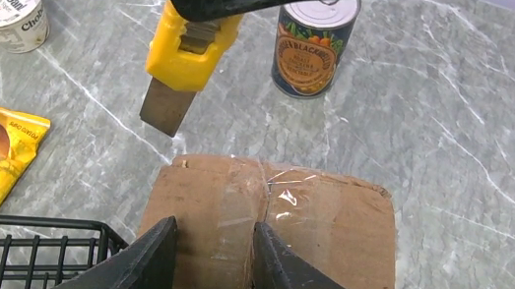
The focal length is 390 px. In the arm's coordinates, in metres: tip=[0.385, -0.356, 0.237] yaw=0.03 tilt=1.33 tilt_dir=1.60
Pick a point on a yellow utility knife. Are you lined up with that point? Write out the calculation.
Yellow utility knife: pixel (189, 44)
Where the gripper would land if it went straight down: (215, 231)
Gap right in the image ≈ -0.006 m
Gap up in the image ≈ 0.041 m
Image right, in the arm's axes = (cos(yaw), sin(yaw)) = (cos(0.03), sin(0.03)) = (1.000, 0.030)
Image up, in the arm's axes = (-sin(yaw), cos(yaw)) = (-0.030, 1.000)
Move = gap right × image right + gap up × image up = -0.006 × (1.000, 0.030) + 0.041 × (-0.030, 1.000) = (-0.007, 0.041) m
Target = tip + move = (0.385, -0.356) + (-0.007, 0.041) = (0.378, -0.315) m
Length of the move = √((-0.007)² + 0.041²) = 0.042 m
Lined up (within 0.02 m)? 0.042 ≥ 0.02, so no
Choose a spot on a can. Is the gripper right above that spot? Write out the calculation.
Can: pixel (315, 34)
Where the gripper would land if it went straight down: (215, 231)
Gap right in the image ≈ 0.080 m
Gap up in the image ≈ 0.226 m
Image right, in the arm's axes = (cos(yaw), sin(yaw)) = (cos(0.03), sin(0.03)) = (1.000, 0.030)
Image up, in the arm's axes = (-sin(yaw), cos(yaw)) = (-0.030, 1.000)
Move = gap right × image right + gap up × image up = 0.080 × (1.000, 0.030) + 0.226 × (-0.030, 1.000) = (0.073, 0.228) m
Target = tip + move = (0.385, -0.356) + (0.073, 0.228) = (0.458, -0.128) m
Length of the move = √(0.073² + 0.228²) = 0.239 m
Lined up (within 0.02 m)? 0.239 ≥ 0.02, so no
